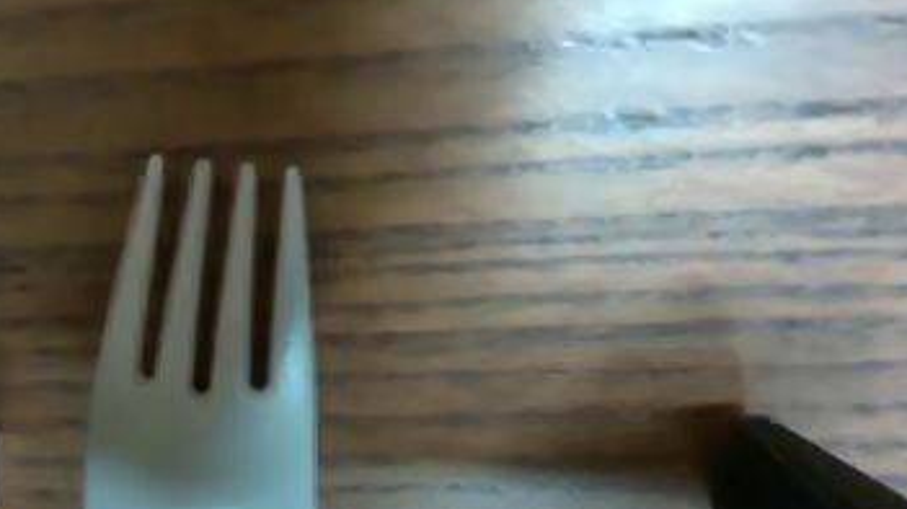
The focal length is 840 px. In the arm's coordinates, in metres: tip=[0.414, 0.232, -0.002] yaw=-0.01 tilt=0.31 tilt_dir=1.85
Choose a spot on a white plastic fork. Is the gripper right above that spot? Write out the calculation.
White plastic fork: at (197, 494)
Going straight down, the gripper lands at: (355, 422)
Offset right in the image ≈ -0.016 m
Offset up in the image ≈ -0.003 m
Image right, in the arm's axes = (cos(yaw), sin(yaw)) = (cos(-0.01), sin(-0.01)) = (1.000, -0.010)
Image up, in the arm's axes = (-sin(yaw), cos(yaw)) = (0.010, 1.000)
Move = offset right * image right + offset up * image up = -0.016 * (1.000, -0.010) + (-0.003) * (0.010, 1.000) = (-0.016, -0.003) m
Goal = tip + move = (0.414, 0.232) + (-0.016, -0.003) = (0.398, 0.229) m
Distance to move = sqrt((-0.016)^2 + (-0.003)^2) = 0.016 m
Lined up (within 0.02 m)? 0.016 < 0.02, so yes
